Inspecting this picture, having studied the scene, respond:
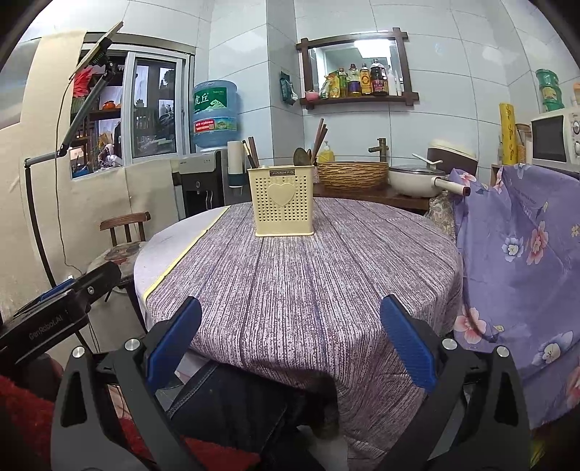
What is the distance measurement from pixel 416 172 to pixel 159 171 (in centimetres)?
127.1

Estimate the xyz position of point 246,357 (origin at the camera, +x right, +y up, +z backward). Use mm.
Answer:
(-45, -127, -201)

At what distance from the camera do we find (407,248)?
1.299ft

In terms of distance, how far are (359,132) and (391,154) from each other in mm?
246

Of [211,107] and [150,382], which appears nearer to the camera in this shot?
[150,382]

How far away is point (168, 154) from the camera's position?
111.4 cm

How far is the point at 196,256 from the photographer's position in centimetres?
41.5

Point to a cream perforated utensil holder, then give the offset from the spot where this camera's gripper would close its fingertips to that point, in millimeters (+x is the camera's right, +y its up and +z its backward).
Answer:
(283, 203), offset (-17, 101, -346)

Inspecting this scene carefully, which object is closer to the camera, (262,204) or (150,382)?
(150,382)

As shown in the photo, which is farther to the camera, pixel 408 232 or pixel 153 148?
pixel 153 148

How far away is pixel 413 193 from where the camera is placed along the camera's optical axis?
0.839 metres

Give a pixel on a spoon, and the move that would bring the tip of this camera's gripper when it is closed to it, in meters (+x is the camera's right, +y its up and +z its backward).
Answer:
[300, 157], offset (0.020, 0.204, -0.339)

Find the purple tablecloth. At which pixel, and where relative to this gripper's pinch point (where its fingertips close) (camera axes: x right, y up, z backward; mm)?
(290, 290), offset (-1, -41, -169)

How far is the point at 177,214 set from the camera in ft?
3.898

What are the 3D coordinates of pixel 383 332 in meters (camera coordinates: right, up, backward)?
(0.101, -0.107, -0.211)

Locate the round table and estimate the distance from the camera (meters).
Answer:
(326,275), 0.327 meters

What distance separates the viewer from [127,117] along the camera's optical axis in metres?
0.808

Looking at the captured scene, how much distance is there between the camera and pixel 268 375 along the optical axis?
207 mm

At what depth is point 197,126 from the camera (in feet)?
3.358

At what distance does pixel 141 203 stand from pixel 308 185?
961 mm

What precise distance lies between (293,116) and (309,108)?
17.2 cm
